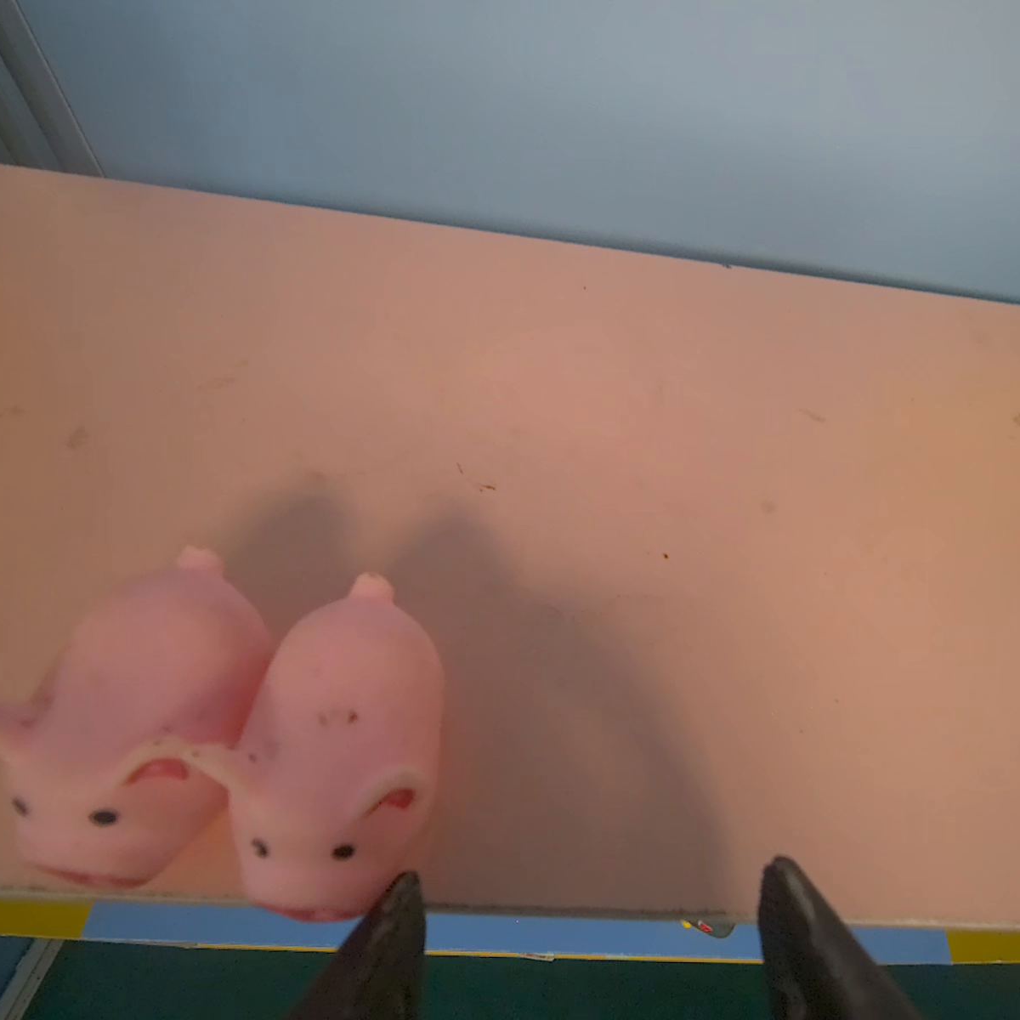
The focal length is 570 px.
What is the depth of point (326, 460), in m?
0.15
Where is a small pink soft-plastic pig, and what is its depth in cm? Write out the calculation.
Pixel: (162, 664)
Edges: (71, 639), (206, 825)
Size in pixels = √((206 - 71)² + (825 - 639)²) = 230 px
Physical size ≈ 3.5 cm
Depth = focal length × physical size / size in pixels = 570 × 3.5 / 230 = 8.7 cm
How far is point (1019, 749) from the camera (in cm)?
12.8
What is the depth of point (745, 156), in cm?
28.1
